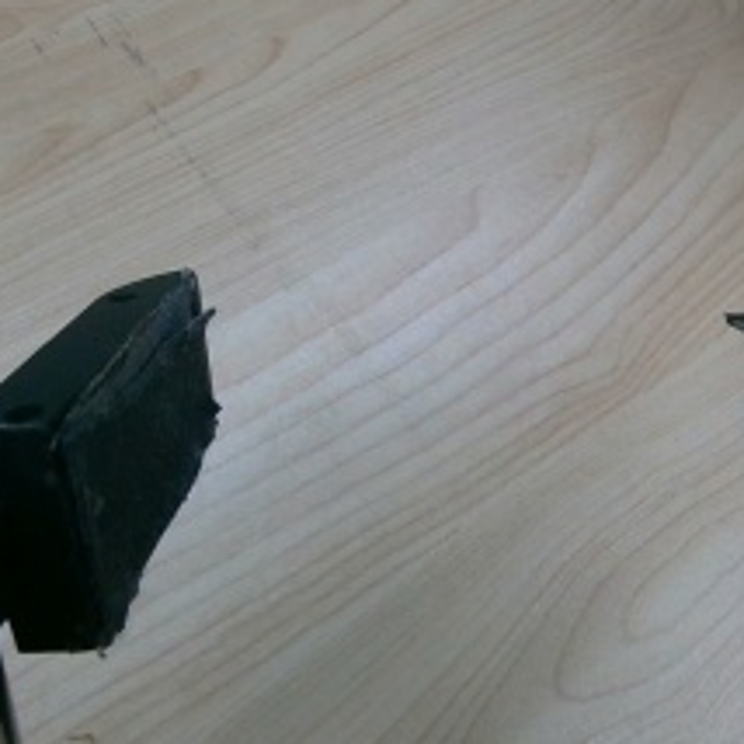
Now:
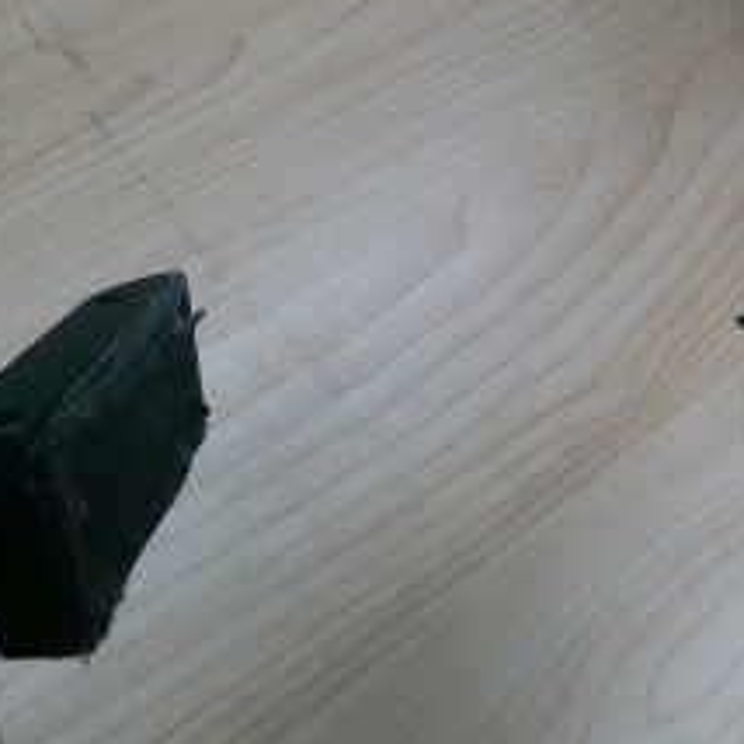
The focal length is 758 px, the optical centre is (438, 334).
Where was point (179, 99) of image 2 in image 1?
[225, 91]
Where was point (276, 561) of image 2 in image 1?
[302, 491]
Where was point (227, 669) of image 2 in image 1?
[258, 578]
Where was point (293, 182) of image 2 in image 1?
[325, 167]
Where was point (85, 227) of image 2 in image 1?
[141, 202]
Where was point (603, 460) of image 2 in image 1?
[594, 416]
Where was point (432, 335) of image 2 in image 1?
[445, 303]
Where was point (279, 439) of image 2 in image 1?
[307, 388]
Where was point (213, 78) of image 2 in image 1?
[256, 73]
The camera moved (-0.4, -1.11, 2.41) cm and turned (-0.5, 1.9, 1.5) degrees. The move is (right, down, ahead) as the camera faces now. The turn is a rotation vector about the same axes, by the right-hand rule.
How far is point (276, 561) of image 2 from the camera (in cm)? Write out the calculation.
Same point in image 1: (302, 491)
Lens distortion: small
With the camera's turn undone = (302, 491) rotated by (0.5, -1.9, -1.5) degrees = (280, 489)
Disparity in y = 489 - 561 = -72 px
Pixels from centre = 489 - 334 = 155 px
Depth = (focal length * move down - pixels from centre * move ahead) / disparity = (758 * (-1.11) - 155 * 2.41) / (-72) = (-841.38 - 373.55) / (-72) = -1214.93 / (-72) = 16.9 cm
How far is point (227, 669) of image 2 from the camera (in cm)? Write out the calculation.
Same point in image 1: (258, 578)
Lens distortion: small
With the camera's turn undone = (258, 578) rotated by (0.5, -1.9, -1.5) degrees = (238, 578)
Disparity in y = 578 - 669 = -91 px
Pixels from centre = 578 - 334 = 244 px
Depth = (focal length * move down - pixels from centre * move ahead) / disparity = (758 * (-1.11) - 244 * 2.41) / (-91) = (-841.38 - 588.04) / (-91) = -1429.42 / (-91) = 15.7 cm
